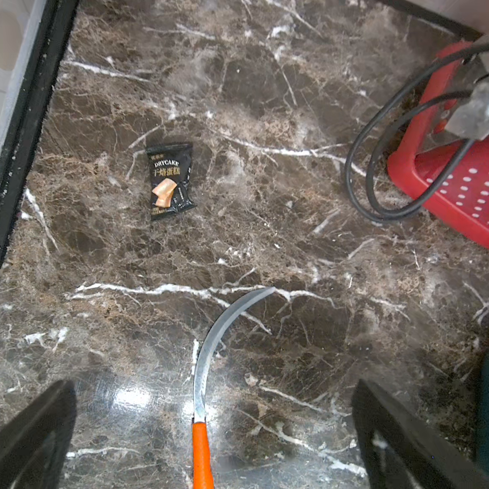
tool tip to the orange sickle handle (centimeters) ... 29
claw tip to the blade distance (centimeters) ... 25
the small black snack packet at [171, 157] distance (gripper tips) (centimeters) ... 26
